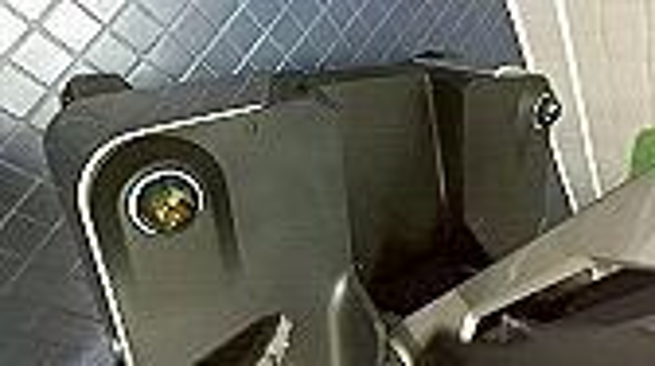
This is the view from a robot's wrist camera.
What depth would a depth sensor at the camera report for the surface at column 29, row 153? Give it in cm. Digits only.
44
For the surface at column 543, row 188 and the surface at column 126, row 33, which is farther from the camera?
surface at column 543, row 188
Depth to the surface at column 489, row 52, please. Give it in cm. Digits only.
86
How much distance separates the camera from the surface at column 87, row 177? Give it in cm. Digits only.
24
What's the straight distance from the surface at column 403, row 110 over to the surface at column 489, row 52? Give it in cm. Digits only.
57
